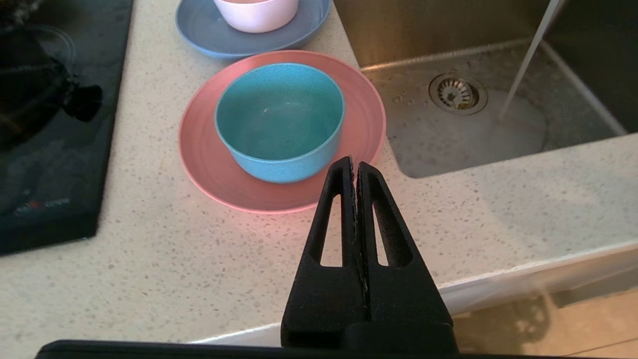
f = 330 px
Question: Is it more than 0.2m from the camera to the point at 549,243?
Answer: yes

Question: Judging by depth only, is the point at 115,286 nearer to the viewer than the point at 471,298?
Answer: yes

Question: what depth is the point at 54,266 at
Report lengths in m. No need to be exact.
Answer: 0.28m

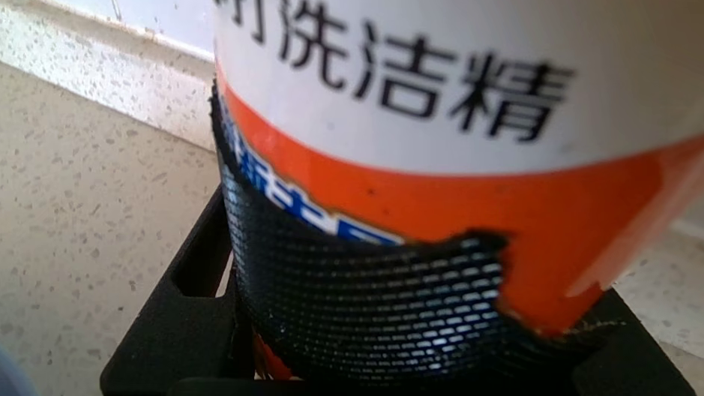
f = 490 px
Question: Is it more than 0.3m from the camera to the point at 40,249?
Answer: no

Question: what depth is the point at 32,63 at
Report lengths in m. No need to be exact.
Answer: 0.25m

